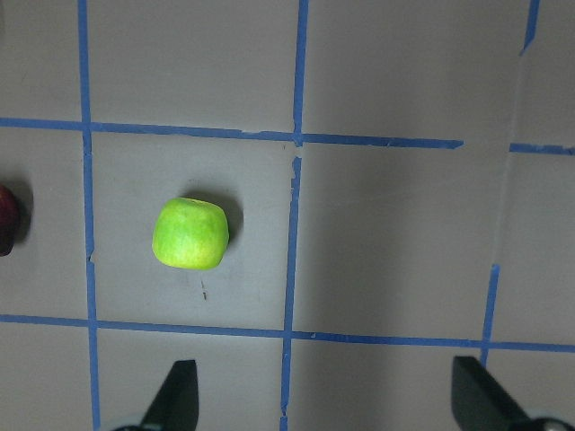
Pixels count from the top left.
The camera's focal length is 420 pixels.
Operator: To slide the green apple at (190,238) away from the dark apple at (9,206), which way should I push it, left or right, from the camera's view?
Robot: right
Operator: A card covers exactly one half of the image, right or left. Which half must it be if the green apple at (190,238) is showing?
Robot: right
